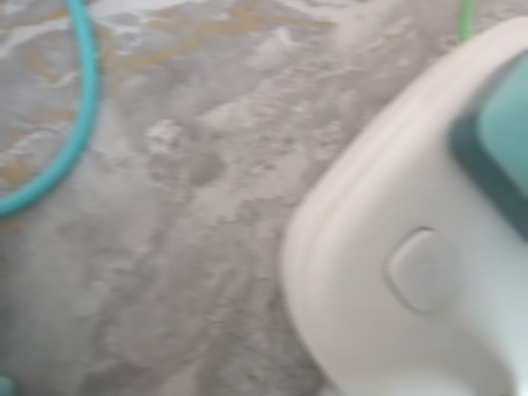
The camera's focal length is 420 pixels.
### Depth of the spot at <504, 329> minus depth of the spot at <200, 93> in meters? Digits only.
-0.030

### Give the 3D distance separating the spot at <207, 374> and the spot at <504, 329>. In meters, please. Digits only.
0.076

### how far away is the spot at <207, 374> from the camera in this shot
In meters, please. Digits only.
0.117

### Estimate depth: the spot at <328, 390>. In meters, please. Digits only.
0.118

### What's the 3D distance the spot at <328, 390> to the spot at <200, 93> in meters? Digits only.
0.085

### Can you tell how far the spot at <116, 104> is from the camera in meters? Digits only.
0.117

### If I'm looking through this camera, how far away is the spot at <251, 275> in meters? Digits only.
0.118

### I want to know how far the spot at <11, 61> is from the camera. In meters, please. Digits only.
0.116

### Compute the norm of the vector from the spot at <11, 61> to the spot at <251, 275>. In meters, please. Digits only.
0.077

